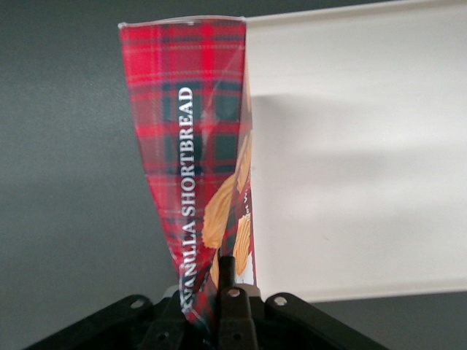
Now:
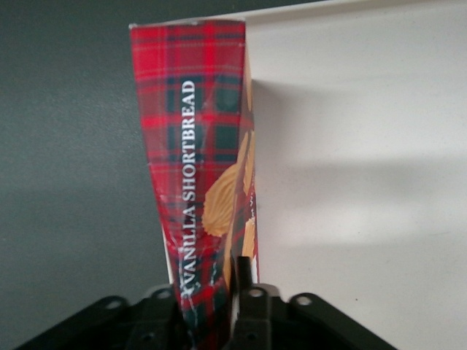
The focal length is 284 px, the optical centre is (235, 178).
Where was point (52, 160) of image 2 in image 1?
[88, 133]
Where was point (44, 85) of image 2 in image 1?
[81, 72]
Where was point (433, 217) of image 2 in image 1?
[380, 176]
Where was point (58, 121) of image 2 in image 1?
[93, 101]
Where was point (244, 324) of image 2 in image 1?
on the gripper
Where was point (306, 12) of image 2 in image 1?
[289, 18]
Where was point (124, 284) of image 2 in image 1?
[146, 230]
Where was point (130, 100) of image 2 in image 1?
hidden
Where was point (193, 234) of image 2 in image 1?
moved
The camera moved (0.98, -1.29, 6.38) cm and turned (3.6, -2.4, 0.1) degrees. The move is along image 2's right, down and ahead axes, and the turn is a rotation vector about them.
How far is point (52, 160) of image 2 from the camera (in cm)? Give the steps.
In image 1: (88, 133)
Lens distortion: small
Without the rotation = (88, 133) rotated by (-3.6, 2.4, -0.1) degrees = (104, 152)
Disparity in x = 104 − 52 = 52 px
Pixels from centre = 104 − 235 = -131 px
Depth = (focal length × move right − pixels from centre × move ahead) ÷ disparity = (284 × 0.98 − (-131) × 6.38) ÷ 52 = (278.32 − (-835.78)) ÷ 52 = 1114.1 ÷ 52 = 21.4 cm
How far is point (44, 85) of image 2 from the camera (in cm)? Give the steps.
In image 1: (81, 72)
Lens distortion: small
Without the rotation = (81, 72) rotated by (-3.6, 2.4, -0.1) degrees = (99, 94)
Disparity in x = 99 − 44 = 55 px
Pixels from centre = 99 − 235 = -136 px
Depth = (focal length × move right − pixels from centre × move ahead) ÷ disparity = (284 × 0.98 − (-136) × 6.38) ÷ 55 = (278.32 − (-867.68)) ÷ 55 = 1146 ÷ 55 = 20.8 cm
